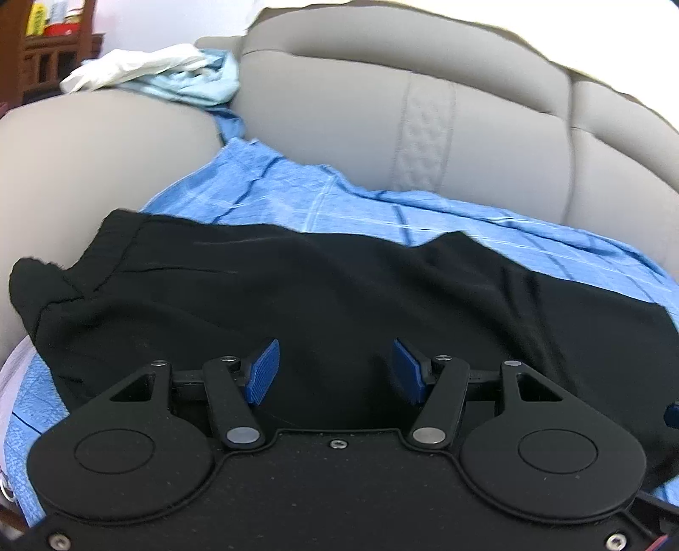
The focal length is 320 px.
Which is nearer in depth, the spot at (463,112) or the spot at (295,309)? The spot at (295,309), I think.
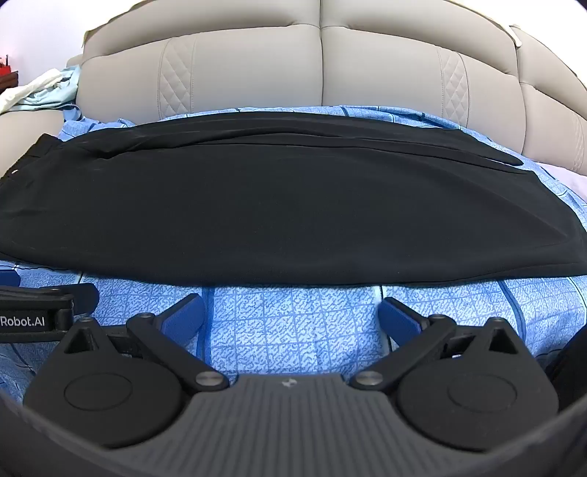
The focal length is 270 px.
Which is nearer in depth, the spot at (219,322) or the spot at (156,401)? The spot at (156,401), I think.
